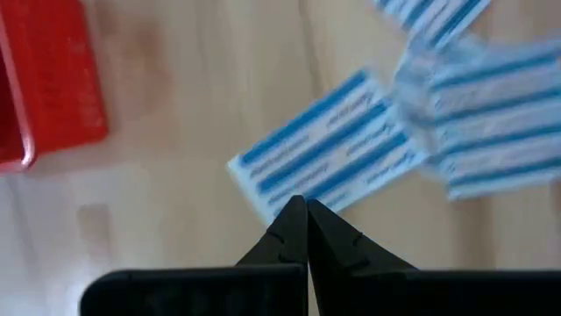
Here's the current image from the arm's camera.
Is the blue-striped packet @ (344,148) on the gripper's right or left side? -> right
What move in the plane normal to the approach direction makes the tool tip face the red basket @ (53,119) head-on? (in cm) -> 11.8 centimetres left and 2.8 centimetres up
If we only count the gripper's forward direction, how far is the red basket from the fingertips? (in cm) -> ~3.3 centimetres
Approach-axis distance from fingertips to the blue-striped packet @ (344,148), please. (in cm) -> ~4.3 centimetres
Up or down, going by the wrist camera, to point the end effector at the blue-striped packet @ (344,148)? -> up
